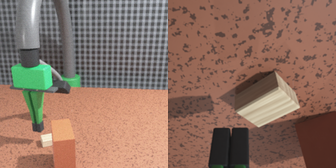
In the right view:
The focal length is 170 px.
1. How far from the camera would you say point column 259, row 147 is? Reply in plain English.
The distance between the lens and point column 259, row 147 is 20.5 centimetres.
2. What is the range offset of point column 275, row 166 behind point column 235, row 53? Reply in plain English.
Taking point column 235, row 53 as the reference, point column 275, row 166 is farther away by 13.4 centimetres.
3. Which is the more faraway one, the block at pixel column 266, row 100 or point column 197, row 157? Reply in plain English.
In this photo, of the block at pixel column 266, row 100 and point column 197, row 157, the more distant one is point column 197, row 157.
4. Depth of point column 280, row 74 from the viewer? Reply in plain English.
The distance between the lens and point column 280, row 74 is 12.8 centimetres.
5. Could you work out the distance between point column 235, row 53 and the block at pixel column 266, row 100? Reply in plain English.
A string stretched from point column 235, row 53 to the block at pixel column 266, row 100 would measure 3.8 centimetres.
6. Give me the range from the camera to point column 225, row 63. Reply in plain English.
Measured from the camera, point column 225, row 63 is 11.8 centimetres away.
